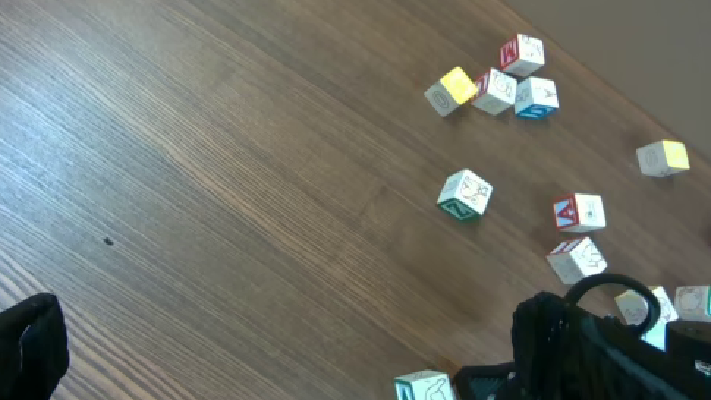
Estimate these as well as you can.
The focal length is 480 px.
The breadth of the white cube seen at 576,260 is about 0.040m.
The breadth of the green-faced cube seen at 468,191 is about 0.037m.
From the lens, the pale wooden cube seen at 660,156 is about 0.495m away.
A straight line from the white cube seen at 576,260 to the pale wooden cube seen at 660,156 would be 0.184m long.
